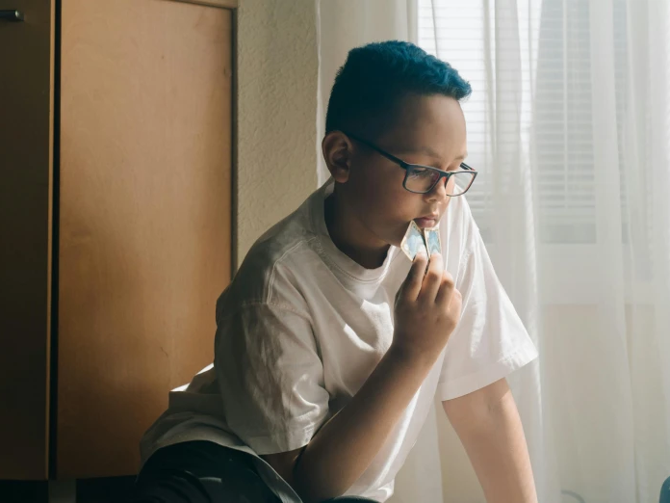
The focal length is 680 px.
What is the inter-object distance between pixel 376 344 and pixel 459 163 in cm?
30

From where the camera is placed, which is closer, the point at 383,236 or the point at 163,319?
the point at 383,236

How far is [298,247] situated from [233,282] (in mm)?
113

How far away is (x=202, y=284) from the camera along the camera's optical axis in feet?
4.98

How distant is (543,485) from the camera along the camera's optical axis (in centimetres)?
155

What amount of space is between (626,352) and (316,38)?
1.01 m

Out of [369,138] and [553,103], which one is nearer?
[369,138]

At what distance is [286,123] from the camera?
156 cm

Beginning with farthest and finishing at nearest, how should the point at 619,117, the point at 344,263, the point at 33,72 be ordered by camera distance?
the point at 619,117, the point at 33,72, the point at 344,263

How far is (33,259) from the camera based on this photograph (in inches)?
53.1

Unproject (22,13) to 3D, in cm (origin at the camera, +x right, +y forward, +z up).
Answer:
(-60, 131, 46)

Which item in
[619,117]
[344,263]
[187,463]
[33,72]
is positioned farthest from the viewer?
[619,117]

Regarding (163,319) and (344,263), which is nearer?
(344,263)

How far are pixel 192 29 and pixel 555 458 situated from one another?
1267 mm

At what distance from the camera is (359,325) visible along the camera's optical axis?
1054 mm

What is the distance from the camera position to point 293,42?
5.10 feet

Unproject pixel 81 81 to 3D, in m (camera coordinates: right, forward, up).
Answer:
(-0.51, 1.36, 0.34)

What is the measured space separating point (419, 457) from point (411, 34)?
0.94m

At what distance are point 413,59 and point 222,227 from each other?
2.26 feet

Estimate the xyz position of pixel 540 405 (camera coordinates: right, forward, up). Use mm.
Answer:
(462, 1540, -345)

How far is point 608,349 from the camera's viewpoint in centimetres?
159

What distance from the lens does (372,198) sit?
1.01 meters

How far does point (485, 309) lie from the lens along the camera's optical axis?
1.18 m
